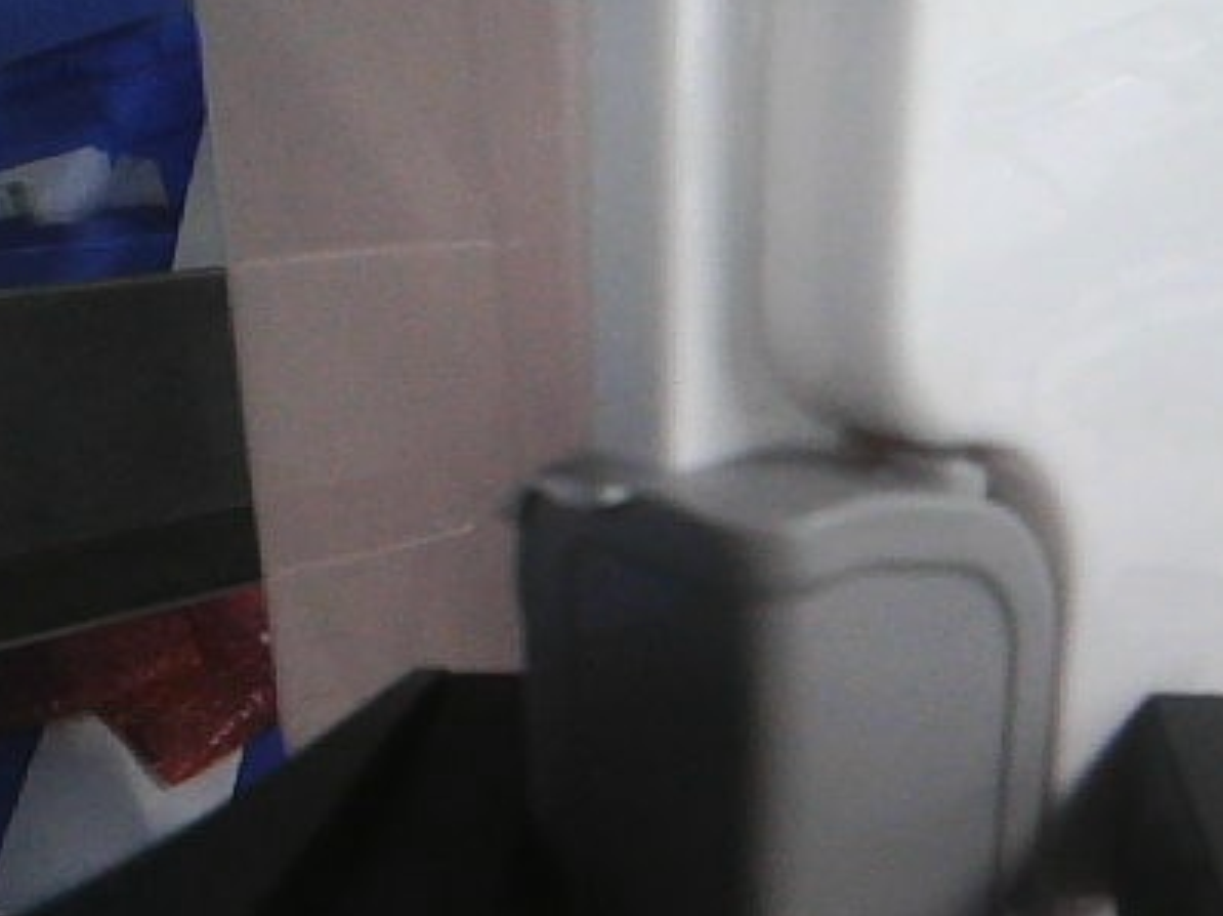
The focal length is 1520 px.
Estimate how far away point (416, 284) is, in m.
0.11
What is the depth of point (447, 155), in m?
0.11
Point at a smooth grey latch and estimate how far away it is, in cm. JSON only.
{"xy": [791, 653], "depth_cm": 8.4}
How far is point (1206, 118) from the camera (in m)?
0.10
